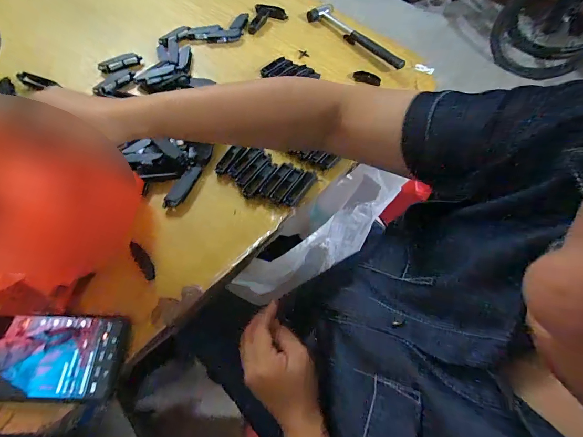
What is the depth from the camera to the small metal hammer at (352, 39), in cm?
62.5
